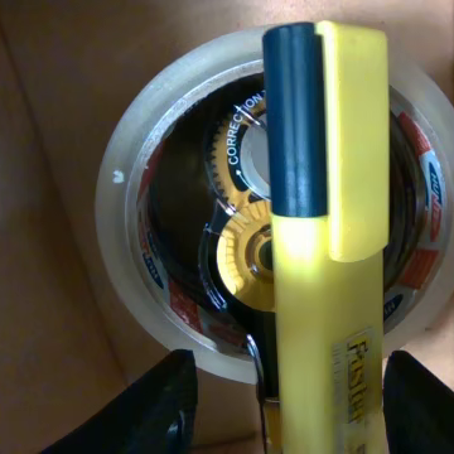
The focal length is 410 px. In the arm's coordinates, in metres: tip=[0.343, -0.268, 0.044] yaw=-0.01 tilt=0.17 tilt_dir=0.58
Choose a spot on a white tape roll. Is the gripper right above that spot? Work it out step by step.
White tape roll: pixel (226, 61)
Going straight down, the gripper lands at: (282, 372)
Gap right in the image ≈ -0.010 m
Gap up in the image ≈ 0.068 m
Image right, in the arm's axes = (cos(yaw), sin(yaw)) = (cos(-0.01), sin(-0.01)) = (1.000, -0.010)
Image up, in the arm's axes = (-sin(yaw), cos(yaw)) = (0.010, 1.000)
Move = gap right × image right + gap up × image up = -0.010 × (1.000, -0.010) + 0.068 × (0.010, 1.000) = (-0.009, 0.068) m
New position = tip + move = (0.343, -0.268) + (-0.009, 0.068) = (0.334, -0.200) m
Distance to move = √((-0.009)² + 0.068²) = 0.069 m
Lined up (within 0.02 m)? 0.069 ≥ 0.02, so no
